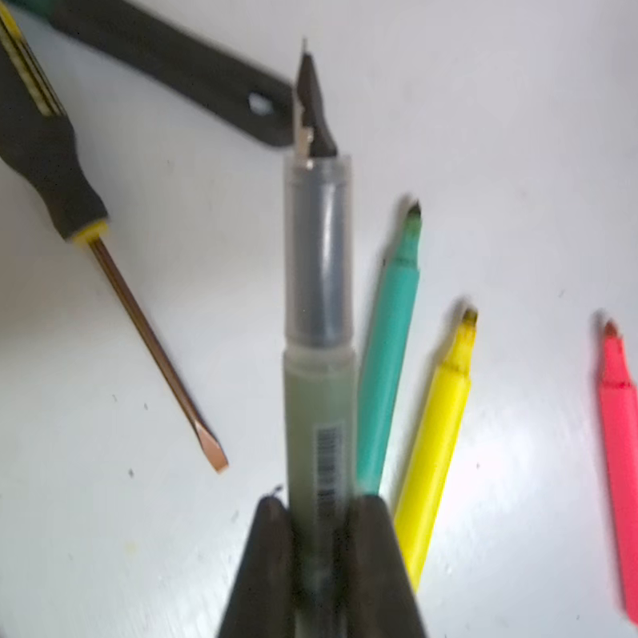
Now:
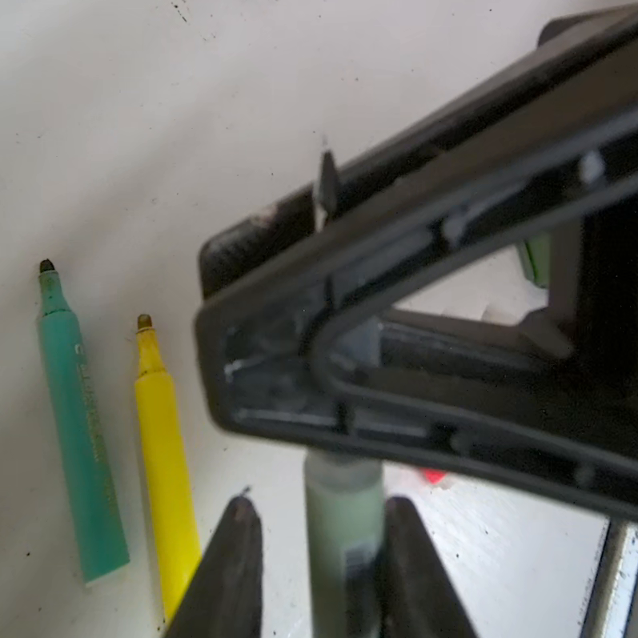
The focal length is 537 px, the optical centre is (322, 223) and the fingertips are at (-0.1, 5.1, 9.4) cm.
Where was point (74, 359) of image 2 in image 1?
[405, 320]
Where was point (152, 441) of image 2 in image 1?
[434, 436]
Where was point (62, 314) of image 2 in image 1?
[411, 269]
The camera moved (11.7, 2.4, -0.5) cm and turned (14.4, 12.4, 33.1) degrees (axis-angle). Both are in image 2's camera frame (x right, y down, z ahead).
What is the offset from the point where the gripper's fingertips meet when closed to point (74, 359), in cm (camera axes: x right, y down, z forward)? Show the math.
In image 1: (405, 320)
Lens distortion: small
Without the rotation = (405, 320) rotated by (-14.4, -12.4, -33.1) degrees = (376, 425)
Parallax in x = 376 - 74 = 302 px
Pixels from centre = 376 - 322 = 54 px
Depth = (focal length * move right - pixels from centre * move ahead) / parallax = (537 * 11.7 - 54 * (-0.5)) / 302 = (6282.9 - (-27)) / 302 = 6309.9 / 302 = 20.9 cm
Right of the camera ≈ -9.7 cm
Down from the camera ≈ 5.0 cm
From the fingertips = (right, down, depth) - fingertips = (-9.7, 5.0, 20.9) - (-0.1, 5.1, 9.4) = (-9.6, -0.1, 11.5) cm
Between the fingers? no
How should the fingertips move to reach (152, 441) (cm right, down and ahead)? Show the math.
In image 1: (434, 436)
Lens distortion: small
Without the rotation = (434, 436) rotated by (-14.4, -12.4, -33.1) degrees = (473, 515)
Parallax in x = 473 - 152 = 321 px
Pixels from centre = 473 - 322 = 151 px
Depth = (focal length * move right - pixels from centre * move ahead) / parallax = (537 * 11.7 - 151 * (-0.5)) / 321 = (6282.9 - (-75.5)) / 321 = 6358.4 / 321 = 19.8 cm
Right of the camera ≈ -6.3 cm
Down from the camera ≈ 7.5 cm
From the fingertips = (right, down, depth) - fingertips = (-6.3, 7.5, 19.8) - (-0.1, 5.1, 9.4) = (-6.2, 2.4, 10.4) cm
Between the fingers? no
